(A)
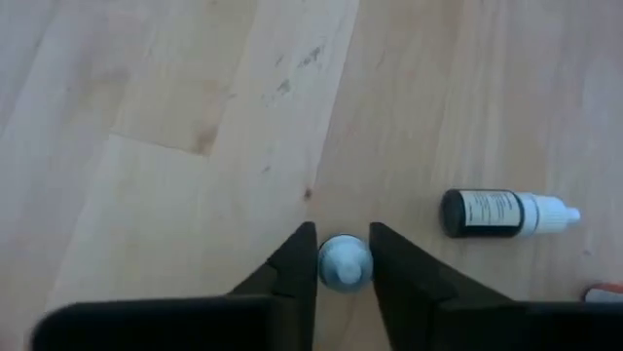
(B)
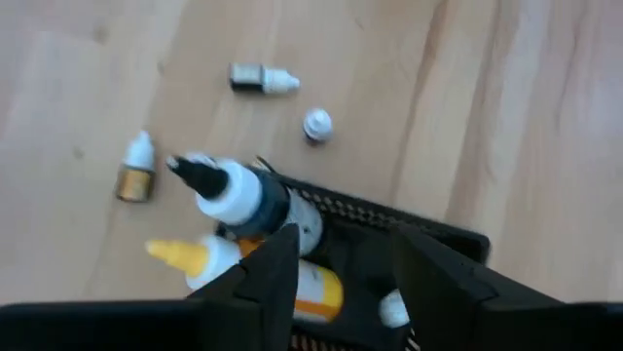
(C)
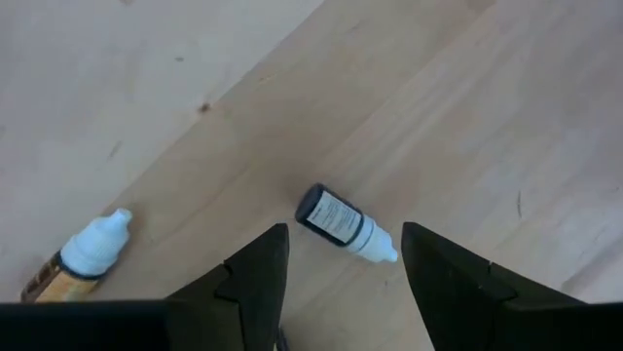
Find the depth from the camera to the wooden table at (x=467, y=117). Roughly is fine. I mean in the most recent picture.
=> about 14 centimetres
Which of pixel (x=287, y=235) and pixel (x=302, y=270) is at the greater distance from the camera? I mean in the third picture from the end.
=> pixel (x=287, y=235)
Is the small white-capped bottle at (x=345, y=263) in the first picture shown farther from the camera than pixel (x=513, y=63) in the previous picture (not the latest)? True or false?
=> false
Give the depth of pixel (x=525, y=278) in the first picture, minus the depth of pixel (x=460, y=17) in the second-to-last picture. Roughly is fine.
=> -13 centimetres
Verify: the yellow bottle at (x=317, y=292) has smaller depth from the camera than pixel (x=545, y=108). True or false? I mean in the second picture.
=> true
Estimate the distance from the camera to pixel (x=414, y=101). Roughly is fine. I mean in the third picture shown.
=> about 13 centimetres
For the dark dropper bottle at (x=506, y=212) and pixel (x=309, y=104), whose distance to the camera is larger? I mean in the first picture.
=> pixel (x=309, y=104)
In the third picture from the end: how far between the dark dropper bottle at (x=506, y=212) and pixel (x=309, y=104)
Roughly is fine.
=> about 8 centimetres
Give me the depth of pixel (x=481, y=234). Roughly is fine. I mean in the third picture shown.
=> about 15 centimetres
